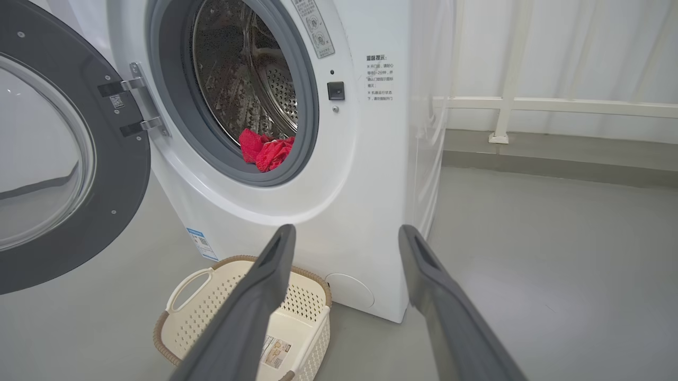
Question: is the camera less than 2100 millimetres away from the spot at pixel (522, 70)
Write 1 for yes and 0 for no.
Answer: 1

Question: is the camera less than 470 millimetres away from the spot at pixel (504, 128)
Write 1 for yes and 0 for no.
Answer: 0

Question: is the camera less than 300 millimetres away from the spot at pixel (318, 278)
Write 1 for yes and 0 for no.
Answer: 0

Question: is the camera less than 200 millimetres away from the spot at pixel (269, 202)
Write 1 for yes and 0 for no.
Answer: 0

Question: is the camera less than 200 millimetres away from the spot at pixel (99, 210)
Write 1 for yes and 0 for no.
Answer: 0

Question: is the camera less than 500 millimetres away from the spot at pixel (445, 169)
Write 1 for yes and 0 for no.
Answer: 0

